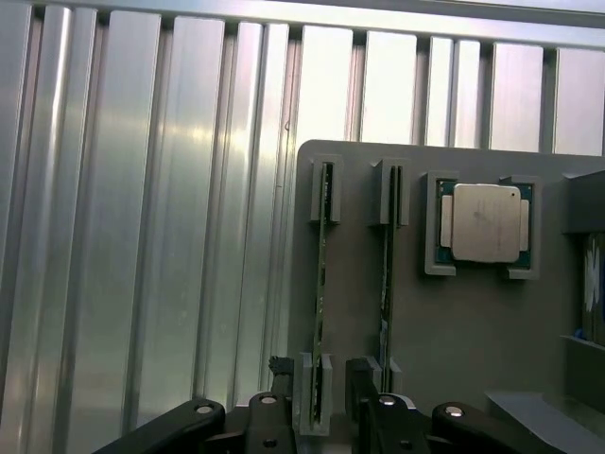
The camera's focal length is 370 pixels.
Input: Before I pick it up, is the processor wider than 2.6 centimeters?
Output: Yes
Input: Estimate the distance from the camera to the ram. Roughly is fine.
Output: 20 centimeters
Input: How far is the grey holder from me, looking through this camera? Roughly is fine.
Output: 21 centimeters
